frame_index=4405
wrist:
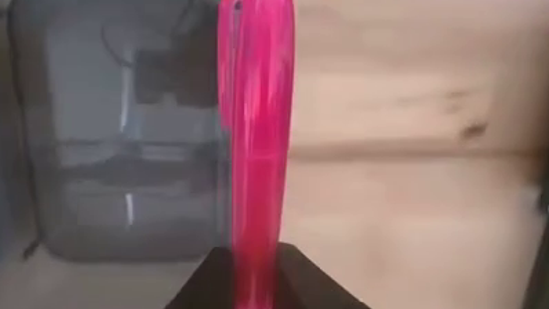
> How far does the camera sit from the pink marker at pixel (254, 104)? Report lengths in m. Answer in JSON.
{"estimate_m": 0.094}
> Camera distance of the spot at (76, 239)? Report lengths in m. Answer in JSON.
{"estimate_m": 0.281}
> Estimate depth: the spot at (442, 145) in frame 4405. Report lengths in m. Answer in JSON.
{"estimate_m": 0.304}
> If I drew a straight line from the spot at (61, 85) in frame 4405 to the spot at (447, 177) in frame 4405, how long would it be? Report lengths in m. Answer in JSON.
{"estimate_m": 0.252}
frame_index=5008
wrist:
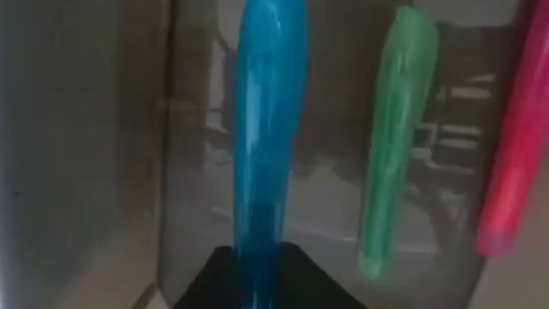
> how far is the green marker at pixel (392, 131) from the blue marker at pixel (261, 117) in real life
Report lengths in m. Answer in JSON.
{"estimate_m": 0.063}
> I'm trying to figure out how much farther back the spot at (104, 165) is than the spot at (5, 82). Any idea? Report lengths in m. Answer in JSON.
{"estimate_m": 0.046}
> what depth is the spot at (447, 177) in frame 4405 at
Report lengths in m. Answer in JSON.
{"estimate_m": 0.311}
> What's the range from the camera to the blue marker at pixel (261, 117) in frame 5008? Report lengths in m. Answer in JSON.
{"estimate_m": 0.100}
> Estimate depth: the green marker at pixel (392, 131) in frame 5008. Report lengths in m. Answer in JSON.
{"estimate_m": 0.148}
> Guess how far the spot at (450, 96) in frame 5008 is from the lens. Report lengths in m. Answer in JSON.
{"estimate_m": 0.153}
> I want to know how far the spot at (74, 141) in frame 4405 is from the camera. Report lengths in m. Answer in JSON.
{"estimate_m": 0.264}
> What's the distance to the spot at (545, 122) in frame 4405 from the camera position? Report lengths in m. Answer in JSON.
{"estimate_m": 0.306}
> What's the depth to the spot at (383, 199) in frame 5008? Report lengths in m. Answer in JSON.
{"estimate_m": 0.157}
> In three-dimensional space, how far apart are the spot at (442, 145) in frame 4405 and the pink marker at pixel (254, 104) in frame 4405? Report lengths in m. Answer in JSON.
{"estimate_m": 0.236}
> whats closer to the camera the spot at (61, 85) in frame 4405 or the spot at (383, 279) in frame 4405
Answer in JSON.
{"estimate": "spot at (61, 85) in frame 4405"}
